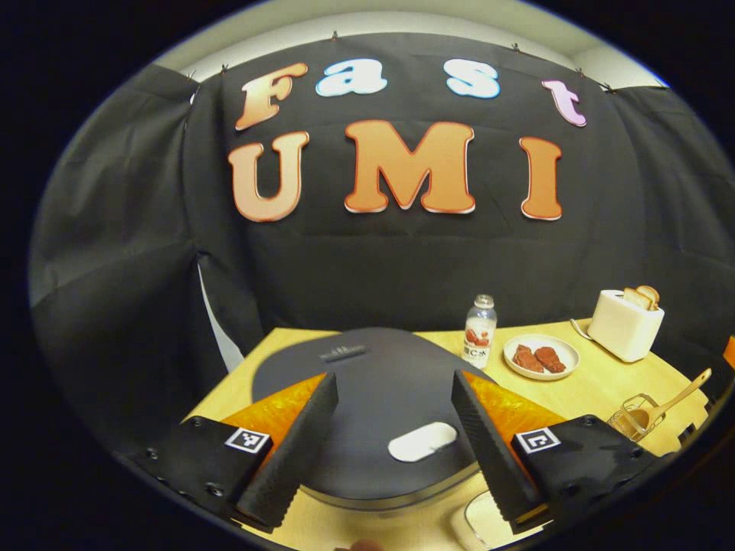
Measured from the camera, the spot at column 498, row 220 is 58.4 cm away.
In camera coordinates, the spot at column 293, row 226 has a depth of 68.4 cm.
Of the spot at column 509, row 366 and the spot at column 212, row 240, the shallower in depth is the spot at column 509, row 366.
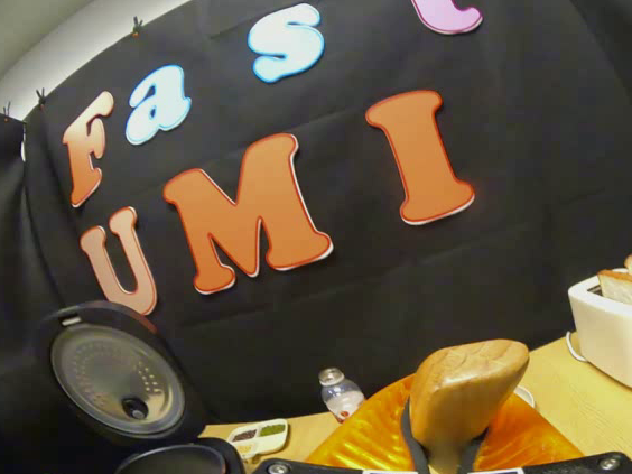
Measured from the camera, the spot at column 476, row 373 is 8.4 cm away.
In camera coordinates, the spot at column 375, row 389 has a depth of 72.5 cm.
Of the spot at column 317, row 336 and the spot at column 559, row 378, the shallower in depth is the spot at column 559, row 378.
